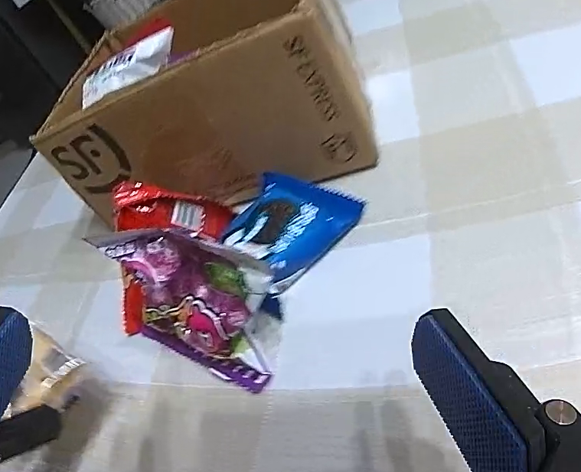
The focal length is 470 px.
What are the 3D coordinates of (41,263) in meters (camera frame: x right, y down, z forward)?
(-0.209, 0.028, 0.361)

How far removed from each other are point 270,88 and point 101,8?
1.53 meters

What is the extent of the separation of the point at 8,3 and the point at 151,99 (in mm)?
1738

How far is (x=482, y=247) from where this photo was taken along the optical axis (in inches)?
7.99

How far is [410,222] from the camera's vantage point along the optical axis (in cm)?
23.1

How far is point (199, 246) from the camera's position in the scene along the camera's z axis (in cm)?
19.3

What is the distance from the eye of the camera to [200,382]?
22.2cm

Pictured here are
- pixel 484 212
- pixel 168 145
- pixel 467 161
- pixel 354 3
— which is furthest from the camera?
pixel 354 3

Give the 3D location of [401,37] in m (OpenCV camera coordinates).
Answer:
(0.091, -0.152, 0.340)

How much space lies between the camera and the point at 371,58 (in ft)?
1.11

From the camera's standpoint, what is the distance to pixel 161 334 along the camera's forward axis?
0.24 m

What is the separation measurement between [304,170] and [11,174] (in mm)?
2089

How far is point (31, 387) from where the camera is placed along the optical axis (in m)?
0.19

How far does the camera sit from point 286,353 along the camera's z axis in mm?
215

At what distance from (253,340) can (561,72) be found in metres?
0.23

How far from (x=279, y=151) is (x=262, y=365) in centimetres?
11.6

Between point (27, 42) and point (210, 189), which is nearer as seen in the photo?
point (210, 189)

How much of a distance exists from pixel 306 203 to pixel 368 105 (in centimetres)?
9.7

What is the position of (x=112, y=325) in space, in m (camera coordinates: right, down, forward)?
(-0.109, 0.058, 0.275)

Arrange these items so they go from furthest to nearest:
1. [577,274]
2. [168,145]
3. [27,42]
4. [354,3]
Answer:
[27,42], [354,3], [168,145], [577,274]

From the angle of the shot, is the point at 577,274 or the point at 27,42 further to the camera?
the point at 27,42

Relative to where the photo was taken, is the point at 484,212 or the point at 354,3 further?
the point at 354,3

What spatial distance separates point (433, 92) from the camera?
0.28 m
